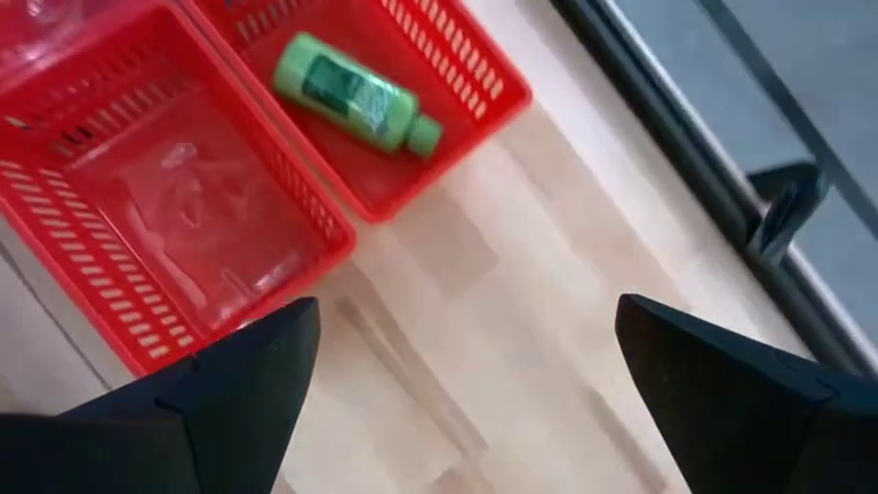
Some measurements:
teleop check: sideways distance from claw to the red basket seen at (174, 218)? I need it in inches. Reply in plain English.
In the left-right direction, the red basket seen at (174, 218) is displaced from the claw by 6.2 in to the left.
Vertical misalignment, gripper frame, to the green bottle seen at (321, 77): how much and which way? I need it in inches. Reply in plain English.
On the wrist cam picture, the green bottle is away from where the fingers aim, vertically, by 2.2 in up.
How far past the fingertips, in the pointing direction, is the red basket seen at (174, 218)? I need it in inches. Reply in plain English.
In the pointing direction, the distance still to close between the jaws and the red basket seen at (174, 218) is 5.6 in.
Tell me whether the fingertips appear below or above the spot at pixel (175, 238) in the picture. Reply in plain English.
In the picture, the fingertips are below the spot at pixel (175, 238).
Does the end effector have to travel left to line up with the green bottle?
Yes
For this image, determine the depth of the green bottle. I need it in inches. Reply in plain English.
Seen from the camera, the green bottle lies at a depth of 9.6 in.
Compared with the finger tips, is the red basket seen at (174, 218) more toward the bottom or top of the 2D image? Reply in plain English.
The red basket seen at (174, 218) is closer to the top edge than the finger tips.
